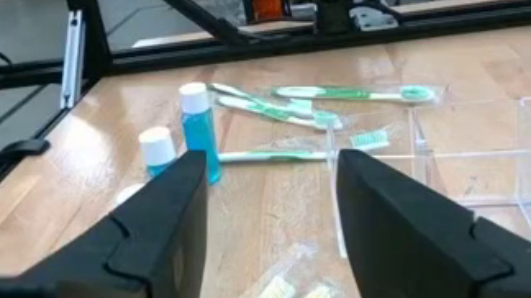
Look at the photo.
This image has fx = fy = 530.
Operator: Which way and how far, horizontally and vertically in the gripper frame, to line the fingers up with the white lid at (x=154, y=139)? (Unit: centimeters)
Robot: left: 5.7 centimeters and down: 11.1 centimeters
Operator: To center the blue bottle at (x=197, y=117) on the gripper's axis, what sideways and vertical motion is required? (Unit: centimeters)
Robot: left: 3.1 centimeters and down: 12.9 centimeters
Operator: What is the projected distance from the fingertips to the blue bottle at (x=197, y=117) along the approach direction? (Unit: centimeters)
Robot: about 30.6 centimeters
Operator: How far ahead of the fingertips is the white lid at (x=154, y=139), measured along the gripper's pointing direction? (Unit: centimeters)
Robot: about 22.9 centimeters
